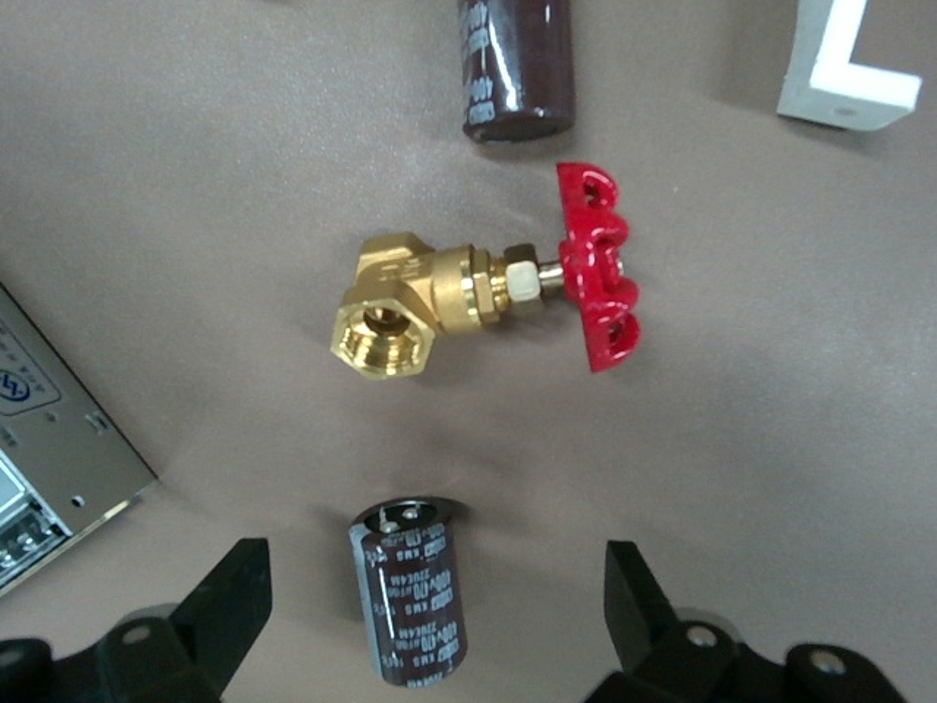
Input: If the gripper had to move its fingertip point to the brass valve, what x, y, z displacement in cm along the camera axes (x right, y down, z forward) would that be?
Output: (1.4, -7.9, -2.5)
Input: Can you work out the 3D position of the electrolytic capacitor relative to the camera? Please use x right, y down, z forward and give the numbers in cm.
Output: (-1.7, 6.5, 15.9)
